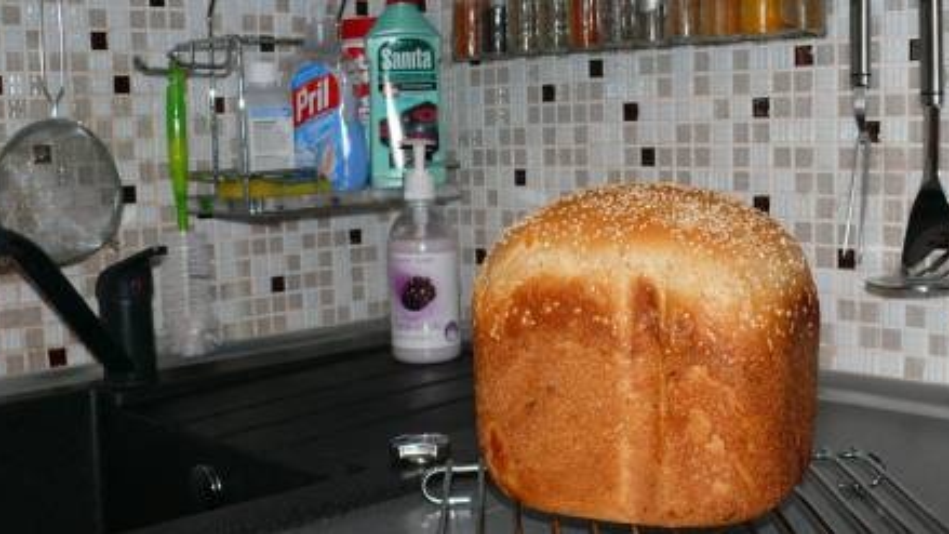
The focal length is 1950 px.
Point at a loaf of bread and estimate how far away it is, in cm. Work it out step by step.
Position in the image: (647, 357)
Opposite edges: (474, 331), (811, 383)
Size in the image = √((811 − 474)² + (383 − 331)²) = 341 px
True size ≈ 19.3 cm
Depth = focal length × true size / size in the image = 1950 × 19.3 / 341 = 110.4 cm
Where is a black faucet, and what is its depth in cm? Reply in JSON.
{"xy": [113, 297], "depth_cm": 149.8}
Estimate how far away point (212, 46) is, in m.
1.60
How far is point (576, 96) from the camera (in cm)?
162.3
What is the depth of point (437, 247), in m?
1.58
